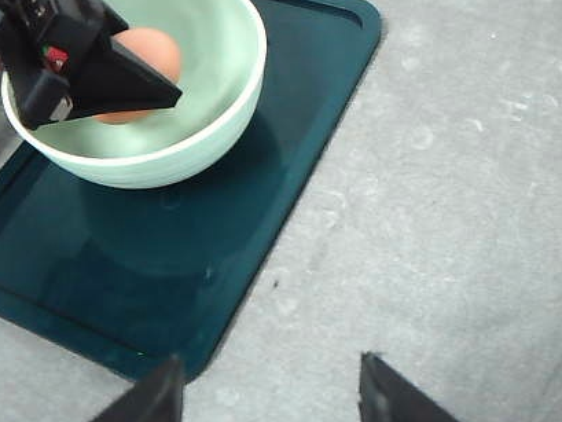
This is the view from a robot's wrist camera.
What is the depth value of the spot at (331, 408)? 0.275 m
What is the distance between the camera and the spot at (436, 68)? 0.374 m
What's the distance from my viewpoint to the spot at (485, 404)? 0.271 m
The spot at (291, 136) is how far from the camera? 0.353 m
